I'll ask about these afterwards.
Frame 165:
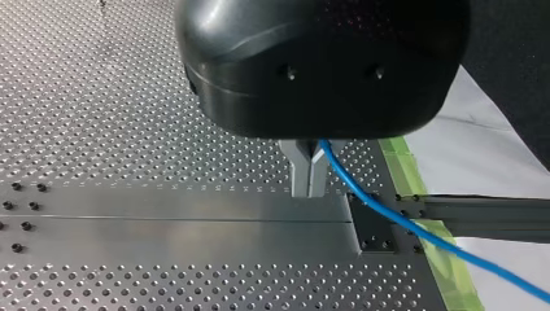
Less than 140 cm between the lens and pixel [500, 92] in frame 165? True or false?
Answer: true
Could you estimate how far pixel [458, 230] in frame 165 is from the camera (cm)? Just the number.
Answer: 58.3
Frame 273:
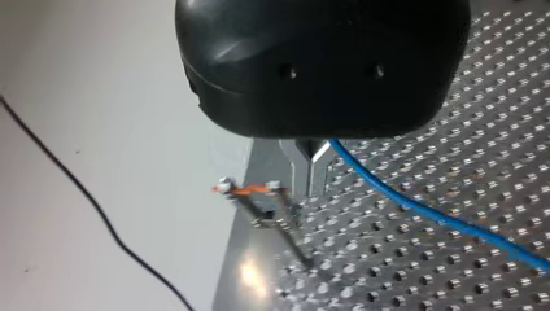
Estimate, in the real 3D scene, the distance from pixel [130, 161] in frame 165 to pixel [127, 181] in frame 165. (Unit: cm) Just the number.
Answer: 3.9
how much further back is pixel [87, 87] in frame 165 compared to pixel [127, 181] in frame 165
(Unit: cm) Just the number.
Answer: 12.0
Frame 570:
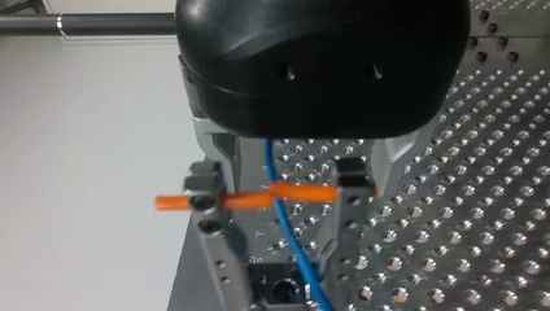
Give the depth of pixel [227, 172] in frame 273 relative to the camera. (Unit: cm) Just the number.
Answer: 40.9
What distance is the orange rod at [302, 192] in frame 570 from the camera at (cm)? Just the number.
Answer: 7.2
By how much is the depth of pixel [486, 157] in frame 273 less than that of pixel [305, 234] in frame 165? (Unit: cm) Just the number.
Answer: 18.1
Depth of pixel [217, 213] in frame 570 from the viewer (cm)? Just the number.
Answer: 6.8
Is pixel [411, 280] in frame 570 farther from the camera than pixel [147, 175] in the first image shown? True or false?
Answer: false
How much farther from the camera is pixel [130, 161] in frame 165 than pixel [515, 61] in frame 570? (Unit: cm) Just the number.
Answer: 18.0
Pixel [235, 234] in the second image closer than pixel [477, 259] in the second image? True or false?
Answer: false
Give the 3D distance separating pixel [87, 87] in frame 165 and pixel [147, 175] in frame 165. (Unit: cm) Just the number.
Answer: 22.6
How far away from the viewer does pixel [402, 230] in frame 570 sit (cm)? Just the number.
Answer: 25.6
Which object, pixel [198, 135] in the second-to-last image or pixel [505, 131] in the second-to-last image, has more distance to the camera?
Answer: pixel [198, 135] in the second-to-last image
